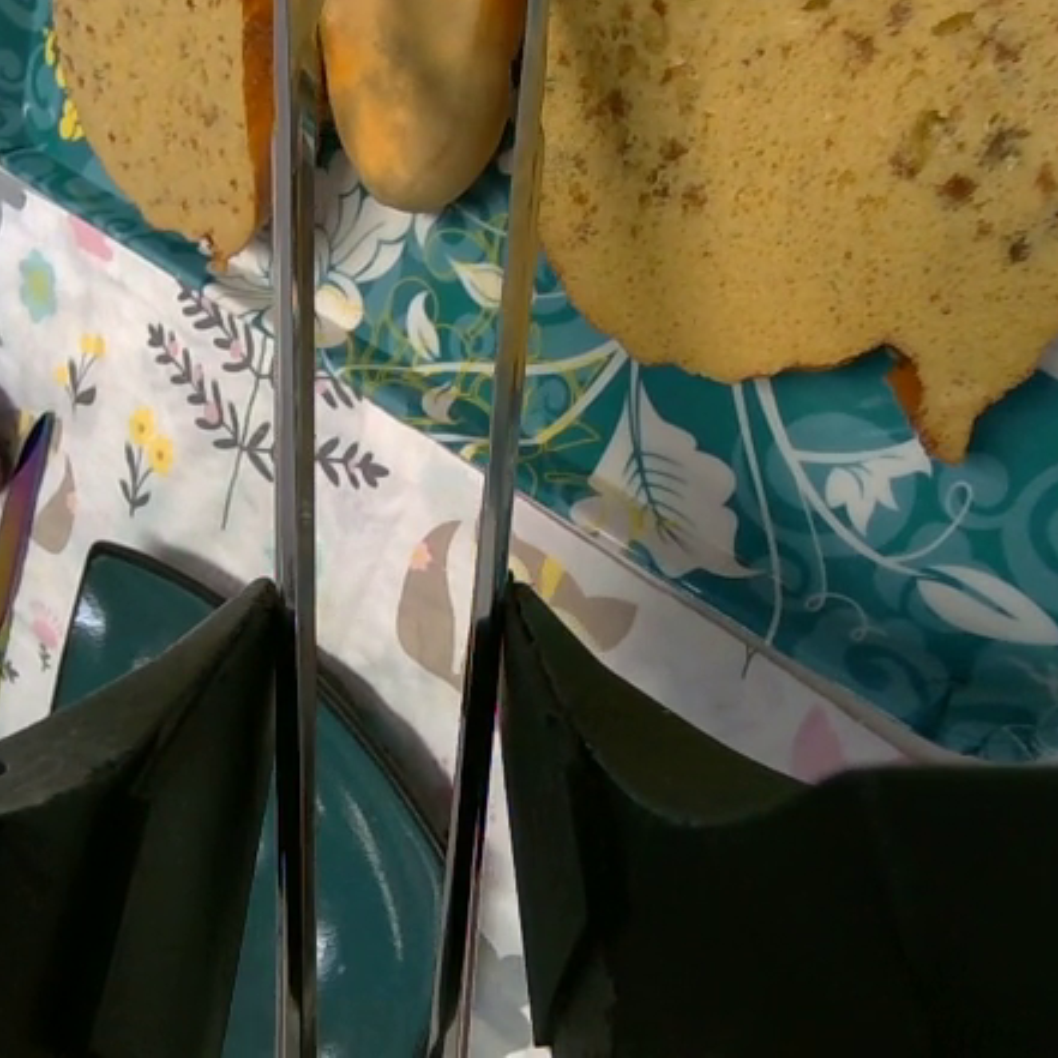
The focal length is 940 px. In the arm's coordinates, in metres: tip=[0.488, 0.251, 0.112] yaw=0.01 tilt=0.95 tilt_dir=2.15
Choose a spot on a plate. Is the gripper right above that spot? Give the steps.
Plate: pixel (1004, 596)
Going straight down, the gripper lands at: (613, 533)
Offset right in the image ~ 0.076 m
Offset up in the image ~ -0.005 m
Image right, in the arm's axes = (cos(yaw), sin(yaw)) = (cos(0.01), sin(0.01)) = (1.000, 0.010)
Image up, in the arm's axes = (-sin(yaw), cos(yaw)) = (-0.010, 1.000)
Move = offset right * image right + offset up * image up = 0.076 * (1.000, 0.010) + (-0.005) * (-0.010, 1.000) = (0.076, -0.004) m
Goal = tip + move = (0.488, 0.251) + (0.076, -0.004) = (0.564, 0.247) m
Distance to move = sqrt(0.076**2 + (-0.004)**2) = 0.076 m
Lined up (within 0.02 m)? 0.076 >= 0.02, so no
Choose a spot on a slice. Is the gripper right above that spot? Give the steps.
Slice: pixel (845, 133)
Going straight down, the gripper lands at: (613, 533)
Offset right in the image ~ 0.050 m
Offset up in the image ~ 0.077 m
Image right, in the arm's axes = (cos(yaw), sin(yaw)) = (cos(0.01), sin(0.01)) = (1.000, 0.010)
Image up, in the arm's axes = (-sin(yaw), cos(yaw)) = (-0.010, 1.000)
Move = offset right * image right + offset up * image up = 0.050 * (1.000, 0.010) + 0.077 * (-0.010, 1.000) = (0.049, 0.077) m
Goal = tip + move = (0.488, 0.251) + (0.049, 0.077) = (0.537, 0.328) m
Distance to move = sqrt(0.049**2 + 0.077**2) = 0.091 m
Lined up (within 0.02 m)? 0.091 >= 0.02, so no
